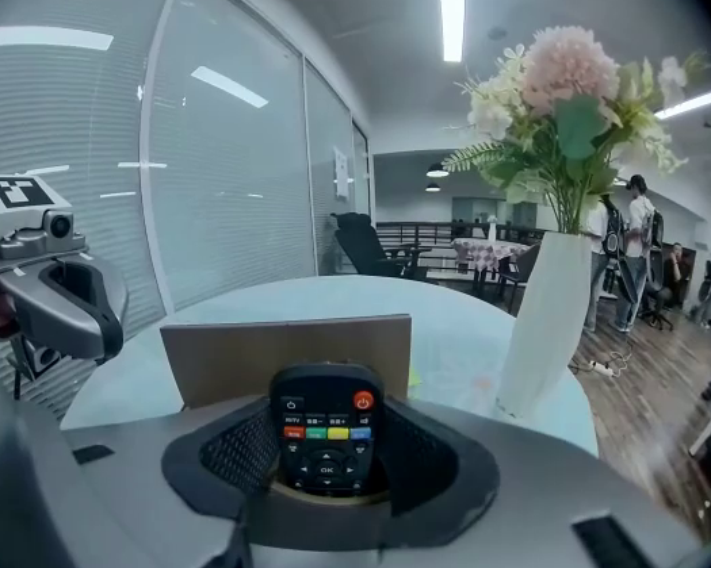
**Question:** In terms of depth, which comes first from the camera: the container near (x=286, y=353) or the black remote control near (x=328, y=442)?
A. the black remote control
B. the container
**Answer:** A. the black remote control

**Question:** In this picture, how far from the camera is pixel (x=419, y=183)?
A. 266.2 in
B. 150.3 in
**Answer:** B. 150.3 in

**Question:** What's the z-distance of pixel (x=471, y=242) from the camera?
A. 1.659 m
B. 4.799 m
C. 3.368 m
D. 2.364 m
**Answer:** D. 2.364 m

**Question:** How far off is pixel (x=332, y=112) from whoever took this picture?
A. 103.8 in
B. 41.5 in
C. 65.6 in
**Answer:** C. 65.6 in

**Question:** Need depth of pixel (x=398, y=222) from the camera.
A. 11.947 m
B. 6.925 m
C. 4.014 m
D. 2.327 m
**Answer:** C. 4.014 m

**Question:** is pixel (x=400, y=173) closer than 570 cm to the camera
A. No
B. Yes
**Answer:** B. Yes

